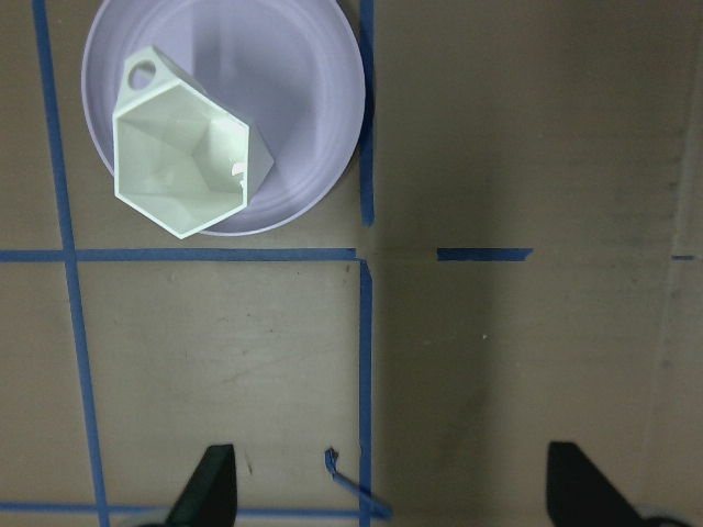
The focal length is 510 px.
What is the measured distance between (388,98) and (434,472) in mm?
315

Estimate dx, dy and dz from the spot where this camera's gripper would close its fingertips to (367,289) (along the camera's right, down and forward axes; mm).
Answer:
(-3, -37, 247)

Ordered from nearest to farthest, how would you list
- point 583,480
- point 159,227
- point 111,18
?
point 583,480 < point 111,18 < point 159,227

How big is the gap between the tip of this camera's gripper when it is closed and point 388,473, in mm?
311

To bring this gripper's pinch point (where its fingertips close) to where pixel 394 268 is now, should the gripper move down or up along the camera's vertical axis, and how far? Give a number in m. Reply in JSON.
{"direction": "up", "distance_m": 0.054}

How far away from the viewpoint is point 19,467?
1.488ft

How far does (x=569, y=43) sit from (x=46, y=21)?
0.38 metres

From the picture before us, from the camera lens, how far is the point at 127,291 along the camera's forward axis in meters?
0.41

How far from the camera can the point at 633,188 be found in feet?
1.26

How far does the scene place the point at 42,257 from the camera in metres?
0.41

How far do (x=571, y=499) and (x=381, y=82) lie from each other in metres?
0.31

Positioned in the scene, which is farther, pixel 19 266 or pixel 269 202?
pixel 19 266

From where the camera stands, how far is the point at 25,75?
1.243 ft

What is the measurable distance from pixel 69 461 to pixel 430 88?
1.448ft

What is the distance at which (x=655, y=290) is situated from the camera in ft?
1.31

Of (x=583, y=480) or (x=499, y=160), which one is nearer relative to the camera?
(x=583, y=480)

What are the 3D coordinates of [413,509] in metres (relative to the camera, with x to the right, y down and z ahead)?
(0.051, 0.220, 0.452)

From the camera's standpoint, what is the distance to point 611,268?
397 mm

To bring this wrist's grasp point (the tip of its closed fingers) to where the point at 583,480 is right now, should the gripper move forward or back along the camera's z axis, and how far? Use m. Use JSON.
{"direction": "back", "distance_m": 0.038}

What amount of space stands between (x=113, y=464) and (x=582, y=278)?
1.414 feet

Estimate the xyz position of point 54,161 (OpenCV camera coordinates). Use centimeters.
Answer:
(-23.4, -7.8, 39.3)

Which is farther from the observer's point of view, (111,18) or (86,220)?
(86,220)

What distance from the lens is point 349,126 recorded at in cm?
36.3

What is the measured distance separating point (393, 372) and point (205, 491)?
1.034 ft

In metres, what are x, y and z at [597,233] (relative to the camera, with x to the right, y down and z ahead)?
(0.185, -0.023, 0.391)

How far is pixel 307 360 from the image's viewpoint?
42.3cm

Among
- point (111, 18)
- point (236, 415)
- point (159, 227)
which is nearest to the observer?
point (111, 18)
